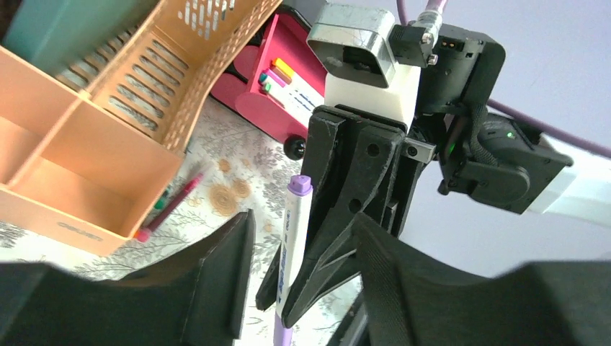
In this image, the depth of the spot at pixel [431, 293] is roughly 6.2 cm.
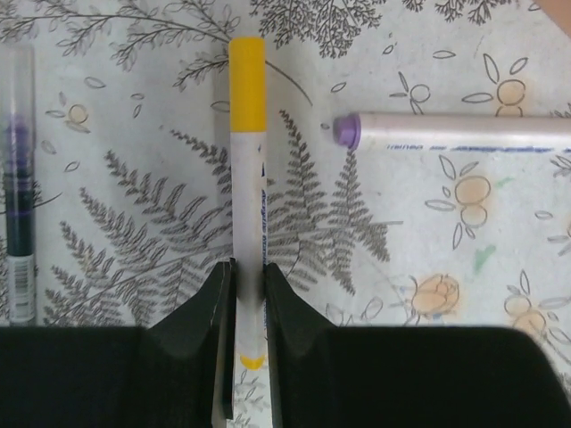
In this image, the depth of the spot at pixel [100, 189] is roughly 15.2 cm.
